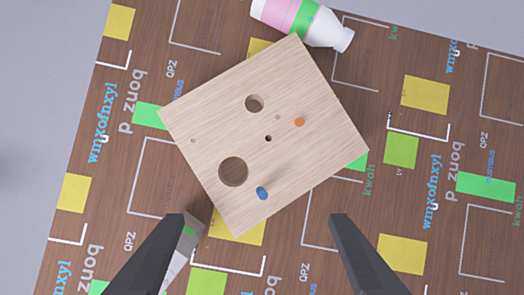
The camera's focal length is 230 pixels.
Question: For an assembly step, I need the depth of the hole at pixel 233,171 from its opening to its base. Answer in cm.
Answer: 3.8 cm.

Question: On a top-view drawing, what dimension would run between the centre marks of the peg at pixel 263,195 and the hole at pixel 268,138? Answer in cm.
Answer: 6.1 cm.

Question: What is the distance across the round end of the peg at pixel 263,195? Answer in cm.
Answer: 1.0 cm.

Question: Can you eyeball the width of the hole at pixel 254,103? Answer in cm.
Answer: 2.3 cm.

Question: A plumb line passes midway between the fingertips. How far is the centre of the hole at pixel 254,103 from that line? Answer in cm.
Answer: 9.3 cm.

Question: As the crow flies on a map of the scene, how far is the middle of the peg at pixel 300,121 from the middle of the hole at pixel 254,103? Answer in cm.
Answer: 5.7 cm.

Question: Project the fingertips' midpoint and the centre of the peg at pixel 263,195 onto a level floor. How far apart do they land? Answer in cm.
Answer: 1.8 cm.

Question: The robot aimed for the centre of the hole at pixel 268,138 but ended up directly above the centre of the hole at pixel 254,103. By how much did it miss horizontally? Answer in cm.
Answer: 4.4 cm.

